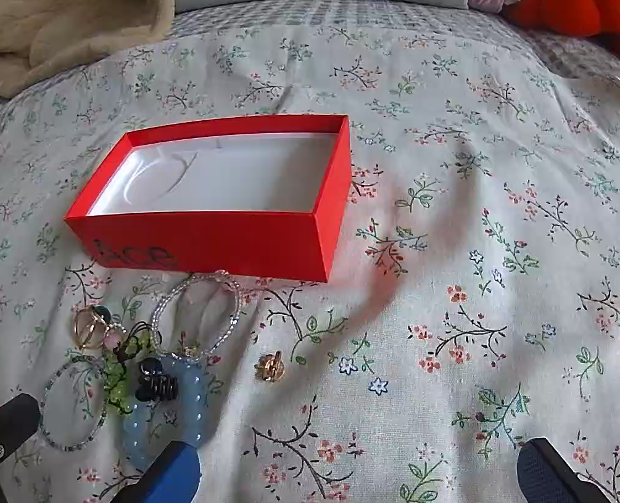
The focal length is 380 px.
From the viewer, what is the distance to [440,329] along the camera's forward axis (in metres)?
0.195

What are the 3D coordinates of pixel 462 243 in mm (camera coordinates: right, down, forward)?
(93, -7, 222)

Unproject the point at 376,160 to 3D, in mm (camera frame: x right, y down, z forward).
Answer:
(49, -72, 290)

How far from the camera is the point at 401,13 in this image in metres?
0.531

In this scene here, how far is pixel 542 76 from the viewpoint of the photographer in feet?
1.265

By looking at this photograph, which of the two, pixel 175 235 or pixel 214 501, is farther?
pixel 175 235

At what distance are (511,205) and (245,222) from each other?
0.630 feet

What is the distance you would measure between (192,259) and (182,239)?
20 mm

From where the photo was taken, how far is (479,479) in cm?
14.2

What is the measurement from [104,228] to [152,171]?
68 mm

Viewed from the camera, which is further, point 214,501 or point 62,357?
point 62,357

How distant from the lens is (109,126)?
0.425 meters

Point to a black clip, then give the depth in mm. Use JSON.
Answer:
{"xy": [156, 385], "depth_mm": 185}

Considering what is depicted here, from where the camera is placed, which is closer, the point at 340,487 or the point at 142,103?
the point at 340,487

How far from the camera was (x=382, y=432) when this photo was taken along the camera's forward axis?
163mm

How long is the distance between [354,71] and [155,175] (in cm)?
26.1

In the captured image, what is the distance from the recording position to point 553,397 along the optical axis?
161 mm

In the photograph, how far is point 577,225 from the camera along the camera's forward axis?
244 mm
